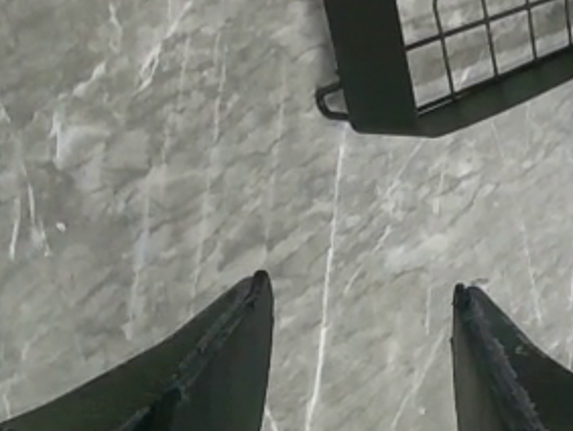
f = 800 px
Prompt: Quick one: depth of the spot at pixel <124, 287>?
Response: 361 millimeters

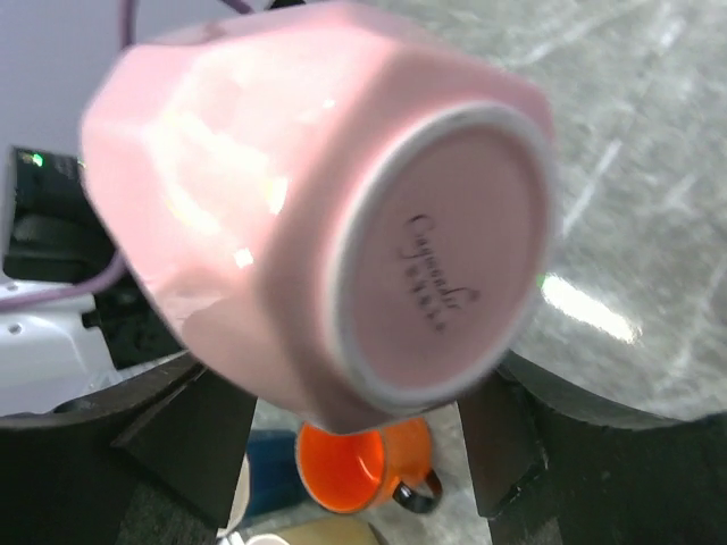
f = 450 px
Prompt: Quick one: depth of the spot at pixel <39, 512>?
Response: 55 millimeters

